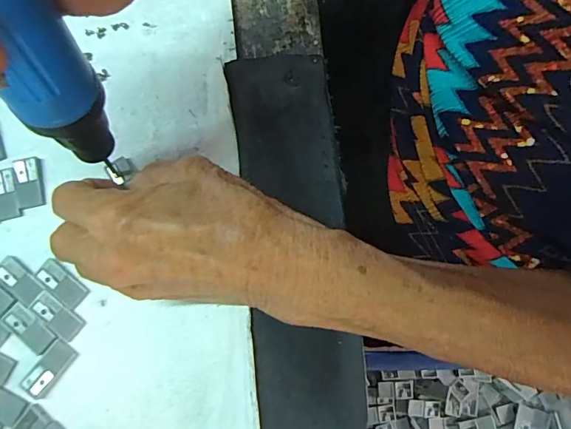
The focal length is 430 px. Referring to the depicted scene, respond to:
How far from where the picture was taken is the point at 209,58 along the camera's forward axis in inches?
9.99

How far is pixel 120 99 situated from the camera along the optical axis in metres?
0.252

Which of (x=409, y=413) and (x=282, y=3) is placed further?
(x=409, y=413)

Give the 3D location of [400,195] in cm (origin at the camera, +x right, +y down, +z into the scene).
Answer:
(8.7, -1.4, 32.7)

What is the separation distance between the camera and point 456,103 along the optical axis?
0.865 feet

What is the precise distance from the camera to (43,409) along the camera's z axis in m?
0.216

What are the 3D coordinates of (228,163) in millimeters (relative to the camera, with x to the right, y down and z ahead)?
(-30, -27, 231)

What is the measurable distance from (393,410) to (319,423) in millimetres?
180

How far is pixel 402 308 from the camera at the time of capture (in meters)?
0.184

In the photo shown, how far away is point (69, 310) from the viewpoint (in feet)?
0.738

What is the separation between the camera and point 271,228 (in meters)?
0.175

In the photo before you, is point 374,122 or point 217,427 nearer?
point 217,427

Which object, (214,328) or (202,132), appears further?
(202,132)

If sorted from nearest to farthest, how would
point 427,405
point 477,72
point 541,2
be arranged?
point 541,2 < point 477,72 < point 427,405

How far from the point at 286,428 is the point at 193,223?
0.351ft

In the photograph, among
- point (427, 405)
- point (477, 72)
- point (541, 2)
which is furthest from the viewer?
point (427, 405)

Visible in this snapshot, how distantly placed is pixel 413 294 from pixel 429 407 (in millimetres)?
225

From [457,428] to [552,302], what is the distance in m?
0.217

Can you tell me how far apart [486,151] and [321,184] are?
0.097 m

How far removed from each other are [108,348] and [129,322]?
1.6 centimetres

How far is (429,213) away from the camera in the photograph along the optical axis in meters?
0.311

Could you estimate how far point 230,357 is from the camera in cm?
21.2

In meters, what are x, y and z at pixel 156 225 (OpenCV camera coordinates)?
(-0.050, 0.004, 0.169)
